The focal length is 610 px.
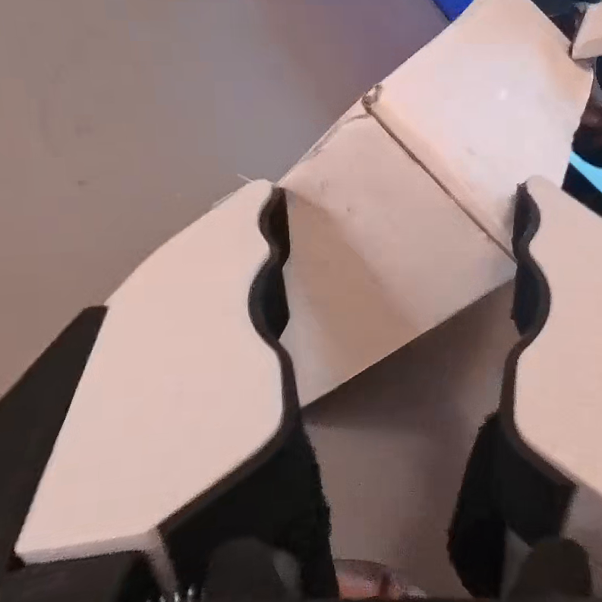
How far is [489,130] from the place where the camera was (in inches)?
5.67

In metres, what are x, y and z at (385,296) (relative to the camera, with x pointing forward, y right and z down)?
(0.144, 0.022, -0.002)

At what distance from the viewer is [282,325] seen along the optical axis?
4.32 inches

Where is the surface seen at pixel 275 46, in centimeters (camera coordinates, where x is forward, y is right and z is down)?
(30.1, -0.9, -13.0)

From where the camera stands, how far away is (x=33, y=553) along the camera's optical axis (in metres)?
0.069

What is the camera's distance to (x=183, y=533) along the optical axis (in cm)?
6.9

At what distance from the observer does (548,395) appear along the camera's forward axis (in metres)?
0.074

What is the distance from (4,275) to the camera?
18.1cm

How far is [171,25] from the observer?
26.5cm

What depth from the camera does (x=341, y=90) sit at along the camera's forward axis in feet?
1.033

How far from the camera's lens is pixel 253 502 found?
0.243 ft
